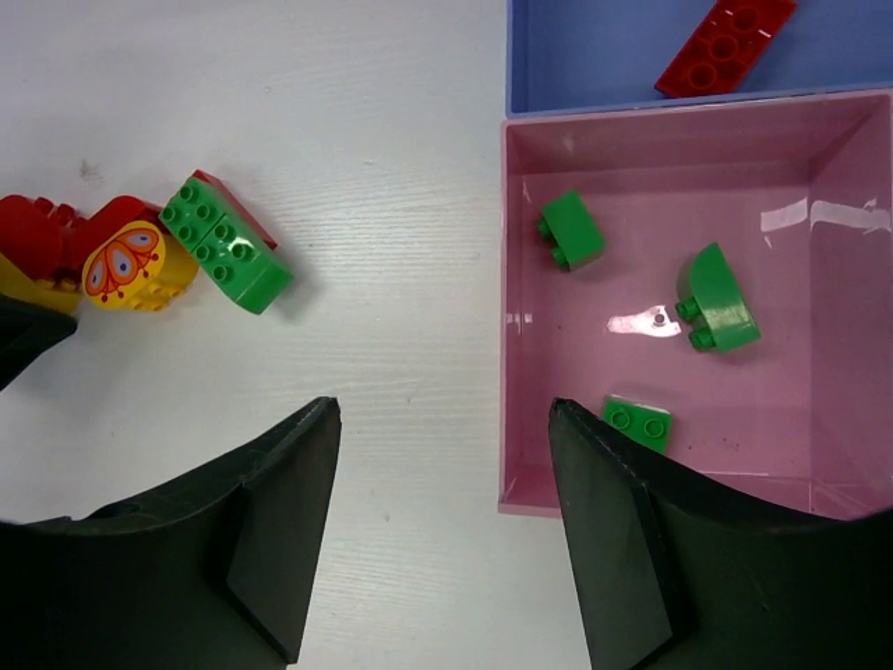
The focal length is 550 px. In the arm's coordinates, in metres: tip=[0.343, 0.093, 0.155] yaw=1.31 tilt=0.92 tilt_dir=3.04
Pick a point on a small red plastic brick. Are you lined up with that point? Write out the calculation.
Small red plastic brick: pixel (730, 41)
Where the gripper would land if lowered straight down: (506, 384)
Gap right in the image ≈ 0.113 m
Gap up in the image ≈ 0.163 m
Image right, in the arm's axes = (cos(yaw), sin(yaw)) = (cos(1.31), sin(1.31)) = (0.258, 0.966)
Image up, in the arm's axes = (-sin(yaw), cos(yaw)) = (-0.966, 0.258)
Move = gap right * image right + gap up * image up = 0.113 * (0.258, 0.966) + 0.163 * (-0.966, 0.258) = (-0.128, 0.151) m
New position = tip + move = (0.343, 0.093) + (-0.128, 0.151) = (0.215, 0.244) m
Length of the move = sqrt((-0.128)^2 + 0.151^2) = 0.198 m
Lined up (within 0.02 m)? 0.198 >= 0.02, so no
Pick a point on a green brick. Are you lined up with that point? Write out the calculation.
Green brick: pixel (643, 425)
Where the gripper would land if lowered straight down: (506, 384)
Gap right in the image ≈ 0.068 m
Gap up in the image ≈ -0.019 m
Image right, in the arm's axes = (cos(yaw), sin(yaw)) = (cos(1.31), sin(1.31)) = (0.258, 0.966)
Image up, in the arm's axes = (-sin(yaw), cos(yaw)) = (-0.966, 0.258)
Move = gap right * image right + gap up * image up = 0.068 * (0.258, 0.966) + (-0.019) * (-0.966, 0.258) = (0.036, 0.061) m
New position = tip + move = (0.343, 0.093) + (0.036, 0.061) = (0.379, 0.154) m
Length of the move = sqrt(0.036^2 + 0.061^2) = 0.071 m
Lined up (within 0.02 m)? 0.071 >= 0.02, so no
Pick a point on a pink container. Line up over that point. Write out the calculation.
Pink container: pixel (776, 180)
Where the gripper would land if lowered straight down: (506, 384)
Gap right in the image ≈ 0.137 m
Gap up in the image ≈ 0.101 m
Image right, in the arm's axes = (cos(yaw), sin(yaw)) = (cos(1.31), sin(1.31)) = (0.258, 0.966)
Image up, in the arm's axes = (-sin(yaw), cos(yaw)) = (-0.966, 0.258)
Move = gap right * image right + gap up * image up = 0.137 * (0.258, 0.966) + 0.101 * (-0.966, 0.258) = (-0.062, 0.158) m
New position = tip + move = (0.343, 0.093) + (-0.062, 0.158) = (0.281, 0.251) m
Length of the move = sqrt((-0.062)^2 + 0.158^2) = 0.170 m
Already lined up (within 0.02 m)? 0.170 >= 0.02, so no
